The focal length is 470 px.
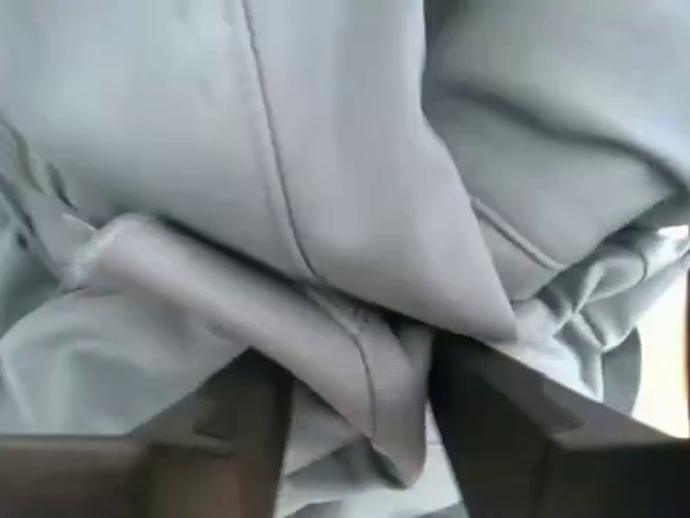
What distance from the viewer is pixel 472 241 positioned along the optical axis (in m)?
0.088

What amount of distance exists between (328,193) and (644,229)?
0.093 m

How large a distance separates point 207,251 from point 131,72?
0.031 m

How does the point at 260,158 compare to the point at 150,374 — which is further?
the point at 150,374

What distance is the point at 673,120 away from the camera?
103mm

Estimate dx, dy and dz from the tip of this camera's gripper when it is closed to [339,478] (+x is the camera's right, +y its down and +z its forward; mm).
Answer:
(-3, 32, 0)

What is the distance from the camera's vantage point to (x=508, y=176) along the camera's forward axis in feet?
0.333

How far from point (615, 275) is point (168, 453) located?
0.124 metres

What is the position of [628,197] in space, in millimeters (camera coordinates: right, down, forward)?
(62, -13, 106)

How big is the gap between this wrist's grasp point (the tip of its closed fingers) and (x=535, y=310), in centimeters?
4.6

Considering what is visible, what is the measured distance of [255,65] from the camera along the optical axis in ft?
0.226

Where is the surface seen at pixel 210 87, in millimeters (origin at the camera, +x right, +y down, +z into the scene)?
(-21, -27, 71)

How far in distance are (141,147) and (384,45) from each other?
42mm

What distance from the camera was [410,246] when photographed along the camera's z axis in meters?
0.082

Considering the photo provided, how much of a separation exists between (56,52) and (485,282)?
3.38 inches

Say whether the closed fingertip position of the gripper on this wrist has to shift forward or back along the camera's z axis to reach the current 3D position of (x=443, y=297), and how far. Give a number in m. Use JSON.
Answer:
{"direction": "back", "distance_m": 0.023}

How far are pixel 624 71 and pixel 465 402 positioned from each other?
0.248 ft

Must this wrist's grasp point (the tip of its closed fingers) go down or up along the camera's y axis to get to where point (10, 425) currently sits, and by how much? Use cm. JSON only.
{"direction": "down", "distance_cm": 3.4}

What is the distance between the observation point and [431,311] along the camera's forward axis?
8.9 centimetres

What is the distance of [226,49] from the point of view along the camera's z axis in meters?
0.069

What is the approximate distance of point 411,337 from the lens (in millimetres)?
94

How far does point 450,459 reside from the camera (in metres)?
0.092

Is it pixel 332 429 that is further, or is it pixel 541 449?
pixel 332 429

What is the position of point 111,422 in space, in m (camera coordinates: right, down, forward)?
(-0.058, 0.041, 0.111)

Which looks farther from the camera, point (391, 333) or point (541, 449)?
point (391, 333)
